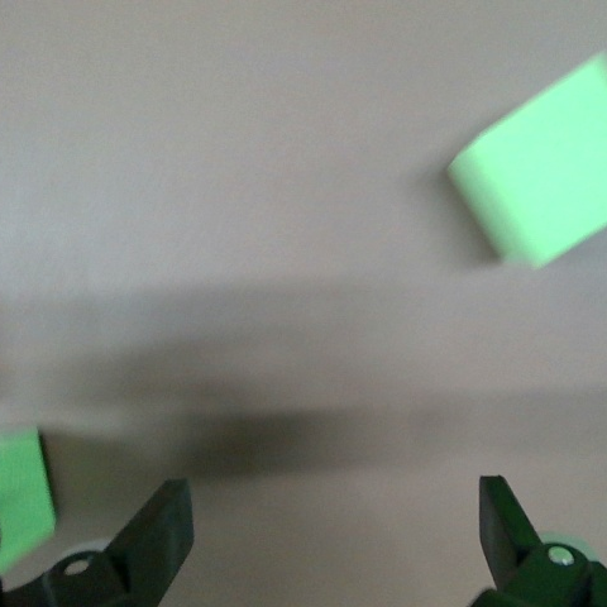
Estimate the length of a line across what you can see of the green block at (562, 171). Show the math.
Physical size: about 6.1 cm
Edges: (522, 106), (599, 229)
Size in the image = sqrt((599 - 522)^2 + (229 - 106)^2) = 145 px
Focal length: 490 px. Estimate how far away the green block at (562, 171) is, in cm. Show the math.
Distance = focal length * physical size / size in the image = 490 * 6.1 / 145 = 20.6 cm
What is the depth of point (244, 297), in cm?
27.9
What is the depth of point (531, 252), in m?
0.208
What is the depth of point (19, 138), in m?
0.278
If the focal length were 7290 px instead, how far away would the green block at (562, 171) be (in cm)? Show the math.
Distance = focal length * physical size / size in the image = 7290 * 6.1 / 145 = 306.7 cm
